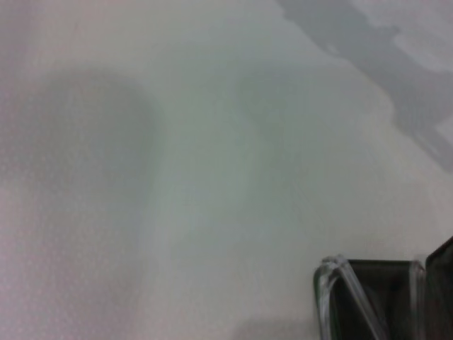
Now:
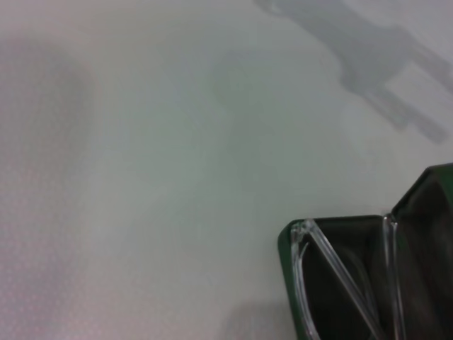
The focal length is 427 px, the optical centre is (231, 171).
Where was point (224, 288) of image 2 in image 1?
[270, 321]
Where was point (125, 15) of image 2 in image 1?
[188, 52]
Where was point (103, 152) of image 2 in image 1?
[164, 181]
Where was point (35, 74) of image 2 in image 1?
[106, 104]
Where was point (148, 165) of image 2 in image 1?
[203, 196]
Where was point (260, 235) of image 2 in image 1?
[304, 272]
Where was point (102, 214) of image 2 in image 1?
[162, 241]
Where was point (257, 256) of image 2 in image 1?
[301, 292]
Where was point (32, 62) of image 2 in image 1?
[104, 93]
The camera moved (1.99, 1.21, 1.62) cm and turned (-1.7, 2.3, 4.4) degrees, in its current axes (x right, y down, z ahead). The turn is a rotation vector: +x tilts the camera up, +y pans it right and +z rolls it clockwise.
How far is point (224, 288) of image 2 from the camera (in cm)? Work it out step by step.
Match in image 1: (270, 321)
Lens distortion: small
Corrected for the turn = (270, 321) rotated by (1.7, -2.3, -4.4) degrees = (263, 304)
Parallax in x = 263 - 224 = 39 px
Pixels from centre = 263 - 231 = 32 px
Depth = (focal length * move right - pixels from centre * move ahead) / parallax = (427 * 1.99 - 32 * 1.62) / 39 = (849.73 - 51.84) / 39 = 797.89 / 39 = 20.5 cm
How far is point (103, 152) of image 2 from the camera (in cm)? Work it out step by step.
Match in image 1: (164, 181)
Lens distortion: small
Corrected for the turn = (164, 181) rotated by (1.7, -2.3, -4.4) degrees = (147, 174)
Parallax in x = 147 - 103 = 44 px
Pixels from centre = 147 - 231 = -84 px
Depth = (focal length * move right - pixels from centre * move ahead) / parallax = (427 * 1.99 - (-84) * 1.62) / 44 = (849.73 - (-136.08)) / 44 = 985.81 / 44 = 22.4 cm
